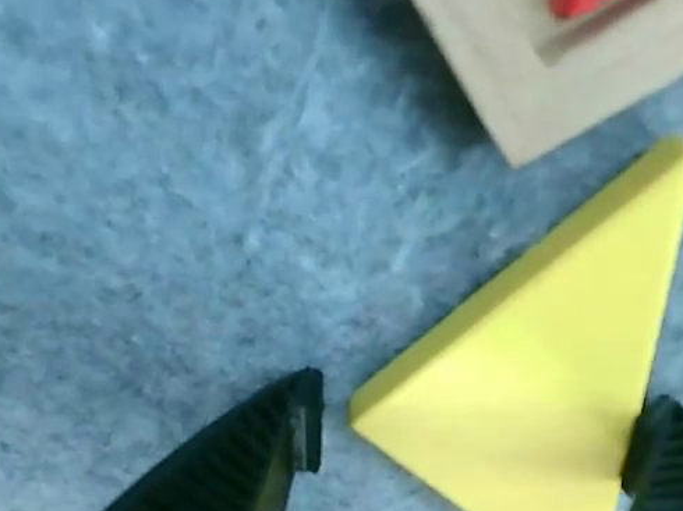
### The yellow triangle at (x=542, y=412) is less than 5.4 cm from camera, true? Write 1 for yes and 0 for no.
0

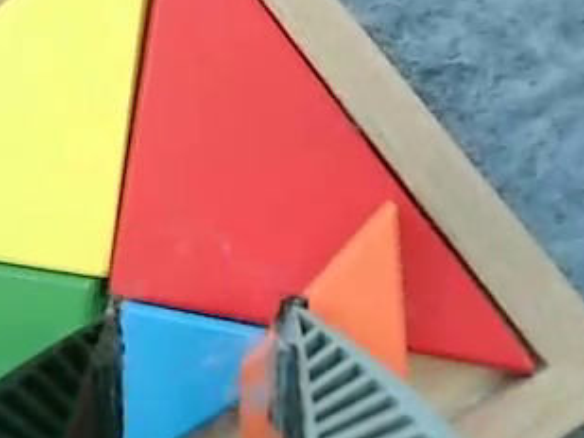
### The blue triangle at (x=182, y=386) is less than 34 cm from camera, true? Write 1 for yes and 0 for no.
1

